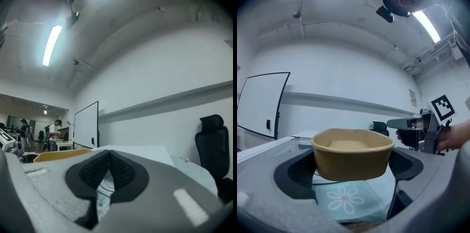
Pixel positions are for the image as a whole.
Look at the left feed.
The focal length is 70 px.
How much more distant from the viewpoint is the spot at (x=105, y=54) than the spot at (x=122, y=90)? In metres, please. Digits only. 0.30
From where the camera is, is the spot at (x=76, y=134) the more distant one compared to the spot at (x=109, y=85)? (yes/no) yes
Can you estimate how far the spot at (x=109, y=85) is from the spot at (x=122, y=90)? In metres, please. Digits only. 0.43
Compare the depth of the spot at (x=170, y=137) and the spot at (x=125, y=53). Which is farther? spot at (x=125, y=53)
